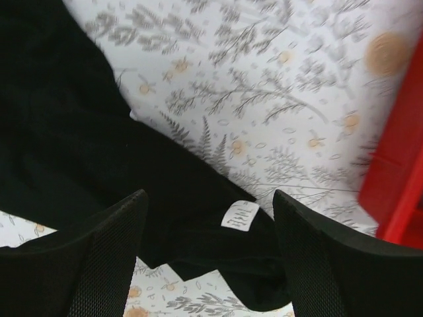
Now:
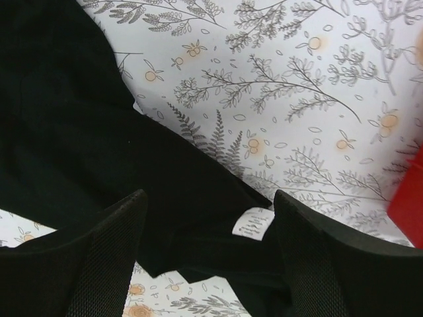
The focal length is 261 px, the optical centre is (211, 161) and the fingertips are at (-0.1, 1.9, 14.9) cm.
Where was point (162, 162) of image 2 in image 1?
[157, 163]
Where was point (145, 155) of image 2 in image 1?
[141, 157]
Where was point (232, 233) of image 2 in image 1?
[221, 225]
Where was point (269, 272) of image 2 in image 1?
[256, 259]
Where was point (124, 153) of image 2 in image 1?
[123, 156]
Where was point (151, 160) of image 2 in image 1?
[147, 162]
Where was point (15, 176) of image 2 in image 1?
[23, 182]
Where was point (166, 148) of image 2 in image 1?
[160, 151]
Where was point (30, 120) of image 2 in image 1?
[38, 130]
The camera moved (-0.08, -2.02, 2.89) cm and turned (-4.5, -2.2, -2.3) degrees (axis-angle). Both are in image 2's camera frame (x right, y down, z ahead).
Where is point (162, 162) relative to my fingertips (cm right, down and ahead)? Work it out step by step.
Same point in image 1: (157, 163)
Lens distortion: small
With the camera's turn undone = (157, 163) rotated by (4.5, 2.2, 2.3) degrees = (168, 141)
Parallax in y = 141 − 162 = -21 px
Pixels from centre = 141 − 161 = -20 px
Depth = (focal length × move down − pixels from centre × move ahead) / parallax = (261 × (-2.02) − (-20) × 2.89) / (-21) = (-527.22 − (-57.8)) / (-21) = -469.42 / (-21) = 22.4 cm
Right of the camera = (x − centre x) × depth / focal length = (162 − 211) × 22.4 / 261 = -4.2 cm
Down from the camera = (y − centre y) × depth / focal length = (162 − 161) × 22.4 / 261 = 0.1 cm
Offset = (right, down, depth) − fingertips = (-4.2, 0.1, 22.4) − (-0.1, 1.9, 14.9) = (-4.1, -1.8, 7.5) cm
Would the fingertips close on that exact spot? no
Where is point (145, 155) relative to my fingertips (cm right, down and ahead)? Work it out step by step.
Same point in image 1: (141, 157)
Lens distortion: small
With the camera's turn undone = (141, 157) rotated by (4.5, 2.2, 2.3) degrees = (152, 134)
Parallax in y = 134 − 155 = -21 px
Pixels from centre = 134 − 161 = -27 px
Depth = (focal length × move down − pixels from centre × move ahead) / parallax = (261 × (-2.02) − (-27) × 2.89) / (-21) = (-527.22 − (-78.03)) / (-21) = -449.19 / (-21) = 21.4 cm
Right of the camera = (x − centre x) × depth / focal length = (145 − 211) × 21.4 / 261 = -5.4 cm
Down from the camera = (y − centre y) × depth / focal length = (155 − 161) × 21.4 / 261 = -0.5 cm
Offset = (right, down, depth) − fingertips = (-5.4, -0.5, 21.4) − (-0.1, 1.9, 14.9) = (-5.3, -2.4, 6.5) cm
Would the fingertips close on that exact spot? no
